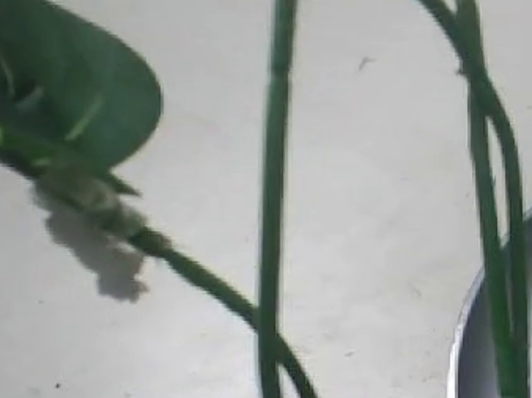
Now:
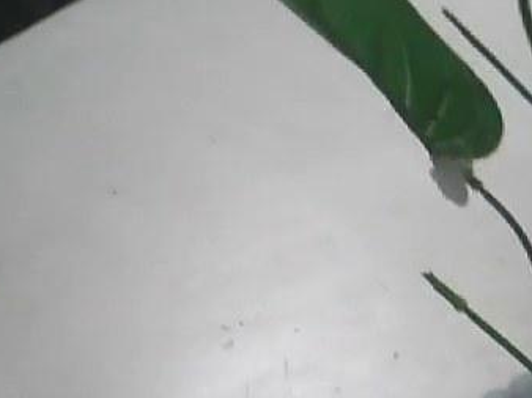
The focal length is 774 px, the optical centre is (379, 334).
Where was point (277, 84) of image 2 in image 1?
out of view
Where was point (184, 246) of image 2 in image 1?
out of view
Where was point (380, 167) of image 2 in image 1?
[228, 78]
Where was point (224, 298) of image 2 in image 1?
[3, 278]
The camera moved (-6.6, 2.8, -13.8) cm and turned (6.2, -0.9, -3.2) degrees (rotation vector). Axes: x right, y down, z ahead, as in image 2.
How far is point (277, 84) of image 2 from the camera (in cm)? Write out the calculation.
In image 1: out of view, so can't triangulate
Estimated depth ≈ 67.7 cm
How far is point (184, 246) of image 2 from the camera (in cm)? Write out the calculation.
In image 1: out of view, so can't triangulate
Estimated depth ≈ 54.9 cm
